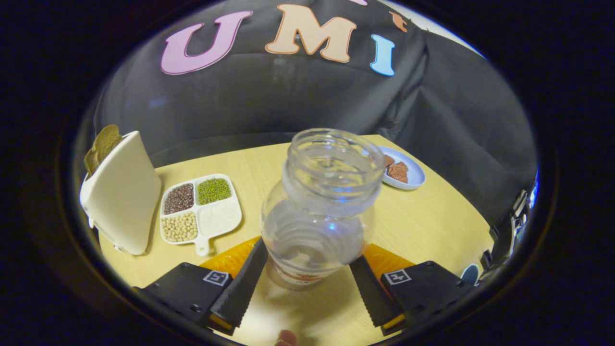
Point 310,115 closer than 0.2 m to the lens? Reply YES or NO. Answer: NO
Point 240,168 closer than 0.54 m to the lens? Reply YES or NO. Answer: YES
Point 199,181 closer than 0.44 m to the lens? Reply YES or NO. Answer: YES
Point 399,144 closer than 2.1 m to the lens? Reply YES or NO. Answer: YES
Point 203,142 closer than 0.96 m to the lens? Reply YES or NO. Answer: YES
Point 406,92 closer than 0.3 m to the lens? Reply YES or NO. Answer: NO
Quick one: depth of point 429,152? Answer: 0.774 m
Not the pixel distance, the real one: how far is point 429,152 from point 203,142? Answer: 1.163 m
